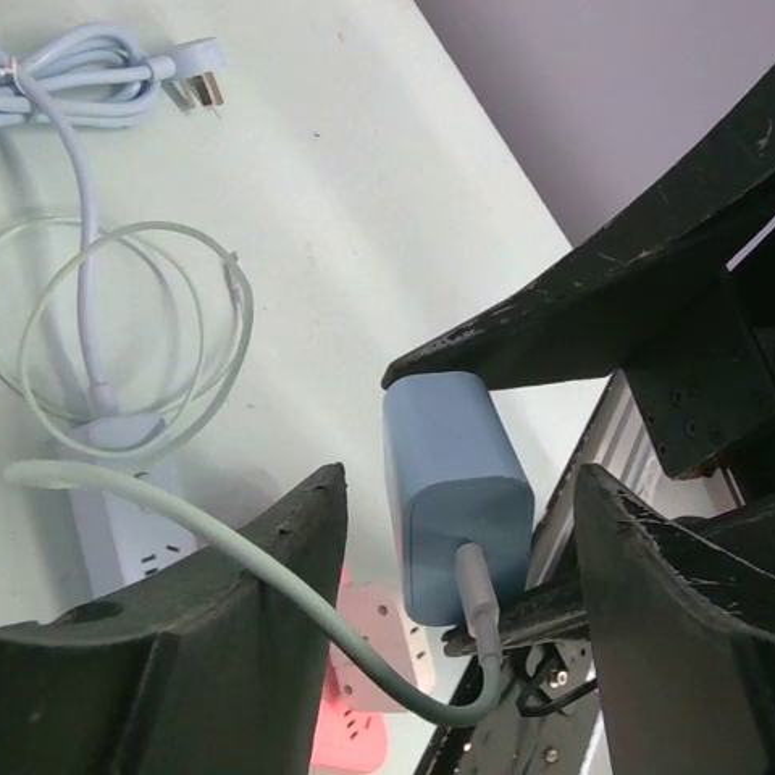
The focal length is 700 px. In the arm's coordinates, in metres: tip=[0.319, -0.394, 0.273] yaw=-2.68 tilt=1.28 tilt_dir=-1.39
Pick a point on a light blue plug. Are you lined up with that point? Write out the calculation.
Light blue plug: pixel (454, 472)
Where the gripper would land if lowered vertically: (459, 477)
Error right in the image ≈ -0.008 m
Error up in the image ≈ -0.001 m
Image right, in the arm's axes = (cos(yaw), sin(yaw)) = (cos(-2.68), sin(-2.68)) = (-0.895, -0.445)
Image up, in the arm's axes = (-sin(yaw), cos(yaw)) = (0.445, -0.895)
Move = error right · image right + error up · image up = -0.008 · (-0.895, -0.445) + (-0.001) · (0.445, -0.895) = (0.007, 0.004) m
Goal = tip + move = (0.319, -0.394) + (0.007, 0.004) = (0.326, -0.390) m
Length of the move = √(0.007² + 0.004²) = 0.008 m
Lined up (within 0.02 m)? 0.008 < 0.02, so yes
